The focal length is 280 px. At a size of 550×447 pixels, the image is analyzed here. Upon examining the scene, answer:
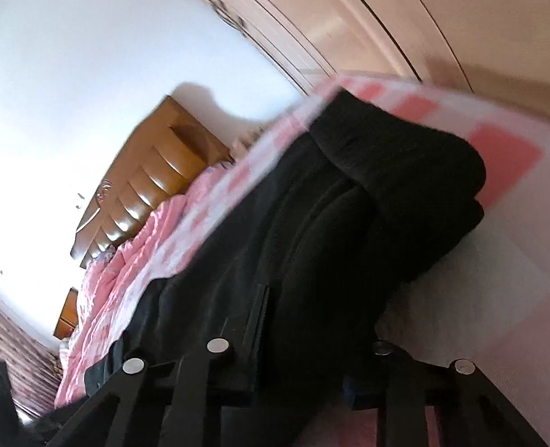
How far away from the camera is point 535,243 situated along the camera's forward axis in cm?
8.0

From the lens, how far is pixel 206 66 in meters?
1.570

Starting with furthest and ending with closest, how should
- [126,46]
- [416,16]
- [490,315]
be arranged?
[126,46] > [416,16] > [490,315]

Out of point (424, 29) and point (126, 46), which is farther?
point (126, 46)

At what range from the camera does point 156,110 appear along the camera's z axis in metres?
1.630

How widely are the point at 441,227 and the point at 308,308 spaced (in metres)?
0.064

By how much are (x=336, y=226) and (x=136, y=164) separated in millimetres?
1966

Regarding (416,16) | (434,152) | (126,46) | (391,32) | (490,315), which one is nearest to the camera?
(490,315)

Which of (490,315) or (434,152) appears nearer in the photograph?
(490,315)

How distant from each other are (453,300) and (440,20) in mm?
183

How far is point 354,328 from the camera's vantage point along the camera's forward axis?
100 mm

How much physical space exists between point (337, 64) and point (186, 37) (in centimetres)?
152.8

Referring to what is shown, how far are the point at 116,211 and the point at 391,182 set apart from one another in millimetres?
2210

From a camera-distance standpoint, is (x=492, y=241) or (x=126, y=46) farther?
(x=126, y=46)

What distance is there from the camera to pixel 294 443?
0.109 m

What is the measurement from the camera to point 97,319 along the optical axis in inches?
47.53

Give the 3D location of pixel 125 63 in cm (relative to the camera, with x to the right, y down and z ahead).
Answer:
(-106.5, -110.7, 149.2)

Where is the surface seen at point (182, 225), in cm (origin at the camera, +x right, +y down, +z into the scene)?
(-21.1, 0.3, 60.8)

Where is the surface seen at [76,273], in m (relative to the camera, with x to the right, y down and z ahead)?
(-2.125, 0.518, 2.358)

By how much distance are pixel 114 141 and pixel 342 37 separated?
1978 millimetres

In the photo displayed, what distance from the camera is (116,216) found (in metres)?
1.925

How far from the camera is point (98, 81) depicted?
5.006 feet

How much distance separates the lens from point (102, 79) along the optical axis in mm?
1526
